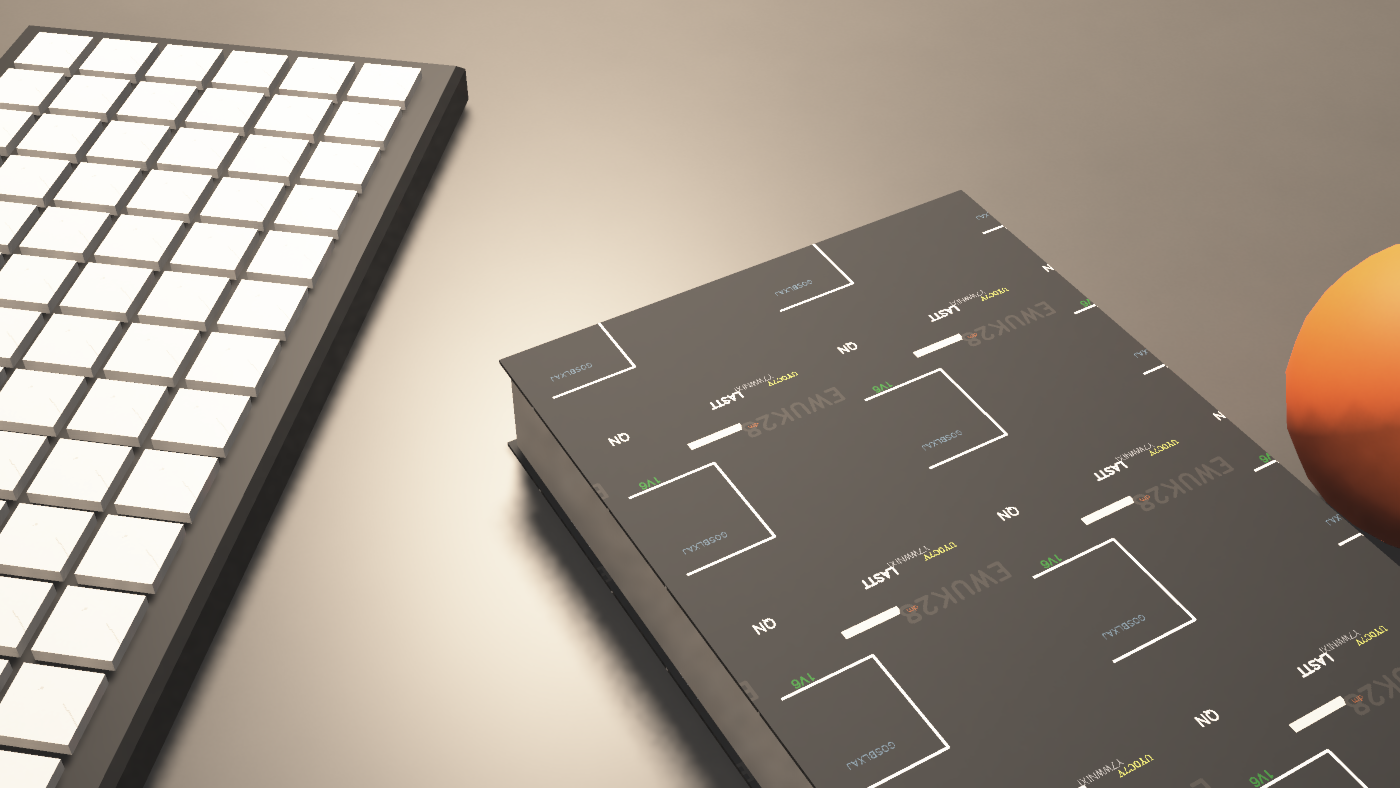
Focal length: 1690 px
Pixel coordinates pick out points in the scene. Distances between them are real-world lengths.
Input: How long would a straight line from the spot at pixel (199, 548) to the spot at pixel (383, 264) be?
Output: 10.4 cm.
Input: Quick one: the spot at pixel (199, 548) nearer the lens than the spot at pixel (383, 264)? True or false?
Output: True.
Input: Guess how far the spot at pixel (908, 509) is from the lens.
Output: 33.3 cm.
